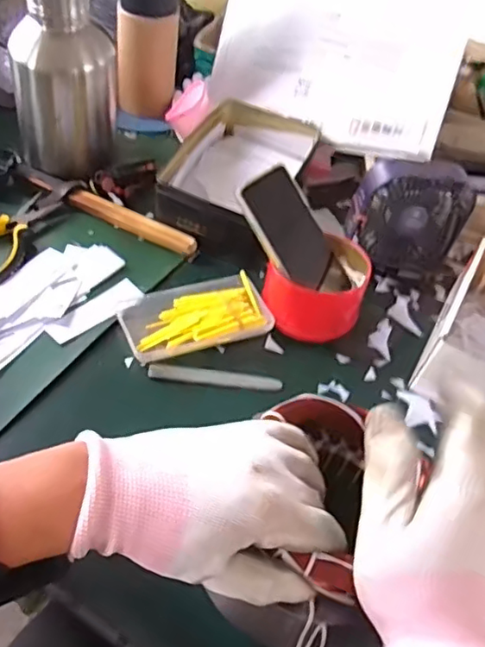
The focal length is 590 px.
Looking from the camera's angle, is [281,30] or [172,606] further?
[281,30]

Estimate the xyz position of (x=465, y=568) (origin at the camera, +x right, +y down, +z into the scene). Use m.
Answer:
(0.106, 0.119, 0.290)

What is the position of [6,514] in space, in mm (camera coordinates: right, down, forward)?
(-116, 94, 271)

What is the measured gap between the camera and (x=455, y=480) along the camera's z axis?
30.0 cm

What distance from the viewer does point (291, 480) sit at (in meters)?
0.326

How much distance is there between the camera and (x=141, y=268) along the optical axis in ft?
2.190

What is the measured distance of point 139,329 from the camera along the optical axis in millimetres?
605

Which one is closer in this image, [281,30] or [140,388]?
[140,388]

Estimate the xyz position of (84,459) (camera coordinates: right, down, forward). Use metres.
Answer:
(-0.083, 0.071, 0.296)

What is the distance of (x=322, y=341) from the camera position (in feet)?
2.075

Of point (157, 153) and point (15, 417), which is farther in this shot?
point (157, 153)

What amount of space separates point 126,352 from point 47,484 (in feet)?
1.011

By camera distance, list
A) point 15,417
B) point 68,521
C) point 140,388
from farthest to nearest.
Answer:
point 140,388, point 15,417, point 68,521

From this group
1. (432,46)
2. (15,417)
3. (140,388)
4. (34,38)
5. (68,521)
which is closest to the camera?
(68,521)

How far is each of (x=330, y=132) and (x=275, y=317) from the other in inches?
12.03

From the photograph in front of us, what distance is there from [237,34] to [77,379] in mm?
549

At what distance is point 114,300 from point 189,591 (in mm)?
313

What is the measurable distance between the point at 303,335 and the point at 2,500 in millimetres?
407

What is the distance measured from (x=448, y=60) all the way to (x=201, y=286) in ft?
1.279

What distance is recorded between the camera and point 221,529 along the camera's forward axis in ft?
0.959

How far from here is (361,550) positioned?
30.6cm

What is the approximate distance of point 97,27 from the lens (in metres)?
0.675

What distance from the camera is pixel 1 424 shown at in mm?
502
